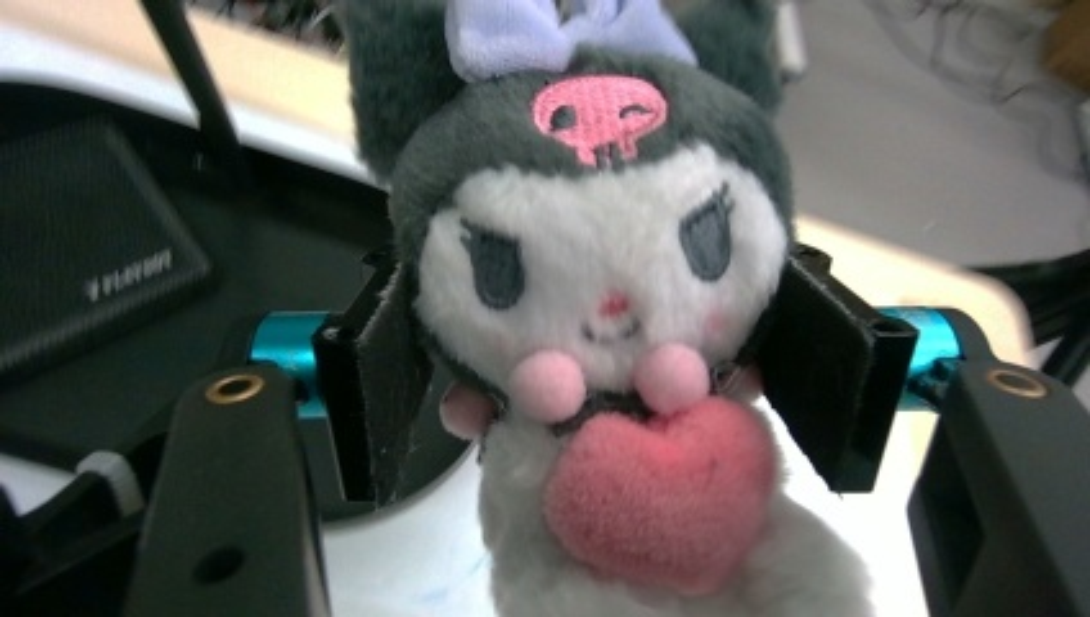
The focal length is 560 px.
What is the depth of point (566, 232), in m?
0.081
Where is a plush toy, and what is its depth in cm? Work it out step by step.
Pixel: (577, 158)
Edges: (423, 339), (778, 280)
Size in the image = √((778 - 423)² + (339 - 280)²) = 360 px
Actual size ≈ 5.9 cm
Depth = focal length × actual size / size in the image = 560 × 5.9 / 360 = 9.2 cm
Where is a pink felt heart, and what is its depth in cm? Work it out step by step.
Pixel: (659, 484)
Edges: (558, 460), (765, 512)
Size in the image = √((765 - 558)² + (512 - 460)²) = 213 px
Actual size ≈ 2.9 cm
Depth = focal length × actual size / size in the image = 560 × 2.9 / 213 = 7.6 cm
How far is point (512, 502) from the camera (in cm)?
8.5
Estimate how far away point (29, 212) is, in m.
0.236
